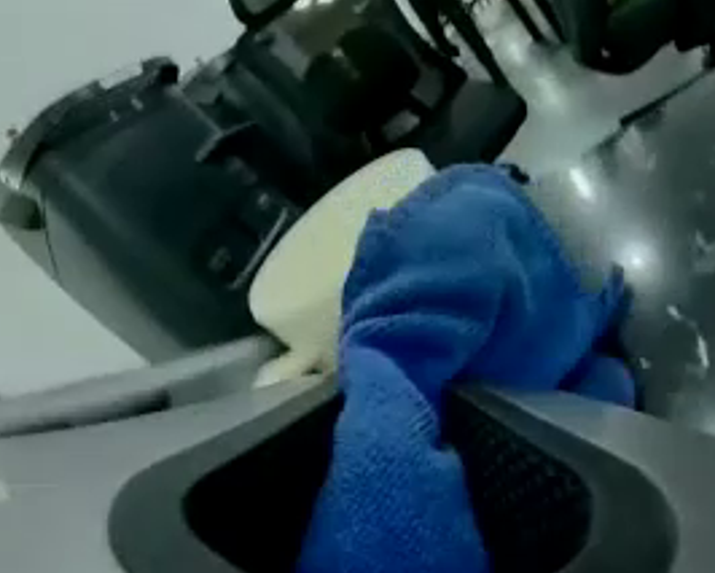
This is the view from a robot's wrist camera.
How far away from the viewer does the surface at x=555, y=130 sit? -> 51.6 in
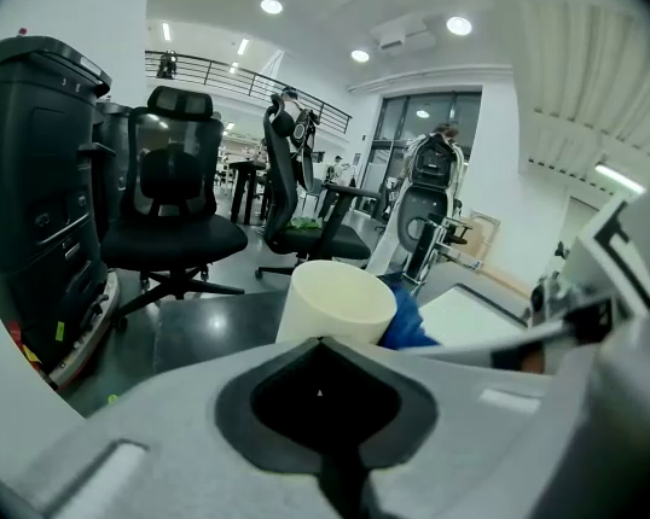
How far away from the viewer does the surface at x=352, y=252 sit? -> 36.0 in
